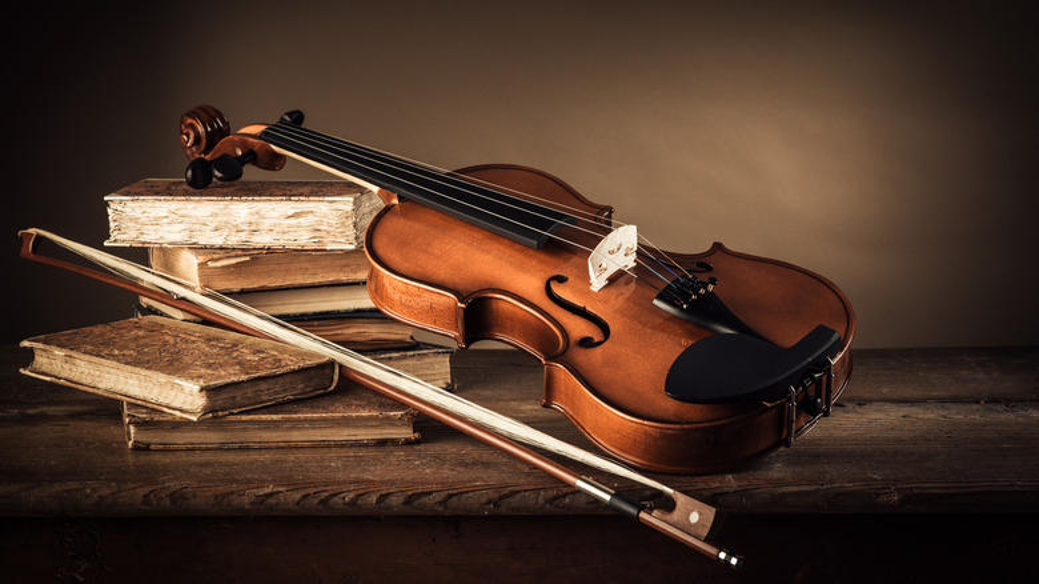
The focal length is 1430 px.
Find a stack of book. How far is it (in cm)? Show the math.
Pixel: (267, 276)
Edges: (27, 340), (450, 352)
Apparent span = sqrt((450 - 27)**2 + (352 - 340)**2) = 423 px
Actual span ~ 32.8 cm
Distance from the camera = focal length * actual span / apparent span = 1430 * 32.8 / 423 = 110.9 cm
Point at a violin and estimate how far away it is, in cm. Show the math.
Pixel: (581, 298)
Edges: (181, 122), (831, 404)
Apparent span = sqrt((831 - 181)**2 + (404 - 122)**2) = 709 px
Actual span ~ 49.6 cm
Distance from the camera = focal length * actual span / apparent span = 1430 * 49.6 / 709 = 100.0 cm
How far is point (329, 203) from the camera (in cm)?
110.3
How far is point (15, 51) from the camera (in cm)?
147.4
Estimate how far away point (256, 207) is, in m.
1.116
